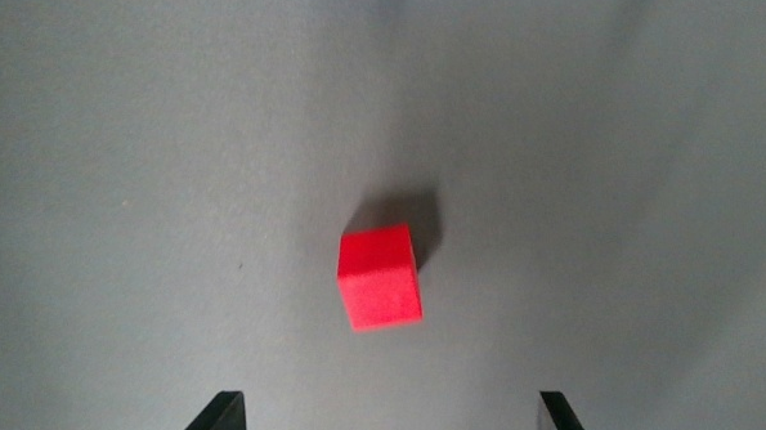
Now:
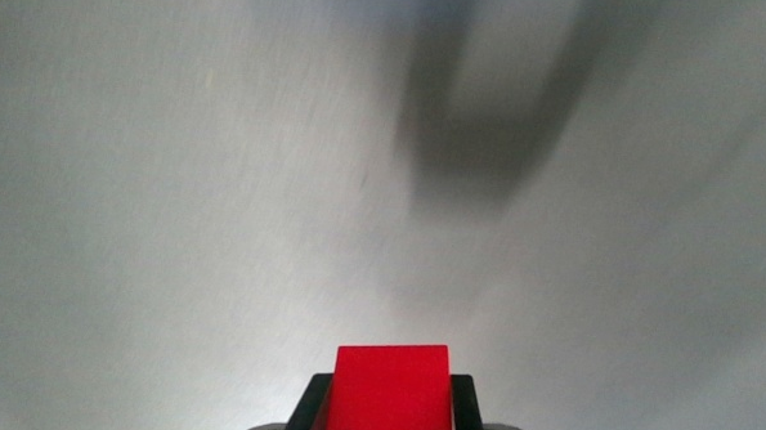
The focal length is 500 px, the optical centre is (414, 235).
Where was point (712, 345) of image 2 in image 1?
[542, 380]
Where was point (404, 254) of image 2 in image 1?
[282, 317]
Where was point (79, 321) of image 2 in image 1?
[28, 384]
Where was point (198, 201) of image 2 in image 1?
[122, 284]
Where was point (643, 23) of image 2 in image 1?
[405, 159]
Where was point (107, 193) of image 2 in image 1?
[53, 281]
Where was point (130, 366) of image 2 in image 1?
[72, 422]
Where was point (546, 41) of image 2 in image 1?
[346, 172]
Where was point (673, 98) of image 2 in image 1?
[442, 202]
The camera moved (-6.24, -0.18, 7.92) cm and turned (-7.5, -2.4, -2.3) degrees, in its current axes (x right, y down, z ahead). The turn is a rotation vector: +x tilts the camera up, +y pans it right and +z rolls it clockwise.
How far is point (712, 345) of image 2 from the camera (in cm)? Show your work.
Match in image 1: (542, 380)
Lens distortion: small
With the camera's turn undone = (542, 380) rotated by (7.5, 2.4, 2.3) degrees = (556, 318)
Parallax in x = 556 - 712 = -156 px
Pixels from centre = 556 - 414 = 142 px
Depth = (focal length * move right - pixels from centre * move ahead) / parallax = (500 * (-6.24) - 142 * 7.92) / (-156) = (-3120 - 1124.64) / (-156) = -4244.64 / (-156) = 27.2 cm
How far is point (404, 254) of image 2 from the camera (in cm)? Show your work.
Match in image 1: (282, 317)
Lens distortion: small
With the camera's turn undone = (282, 317) rotated by (7.5, 2.4, 2.3) degrees = (304, 246)
Parallax in x = 304 - 404 = -100 px
Pixels from centre = 304 - 414 = -110 px
Depth = (focal length * move right - pixels from centre * move ahead) / parallax = (500 * (-6.24) - (-110) * 7.92) / (-100) = (-3120 - (-871.2)) / (-100) = -2248.8 / (-100) = 22.5 cm
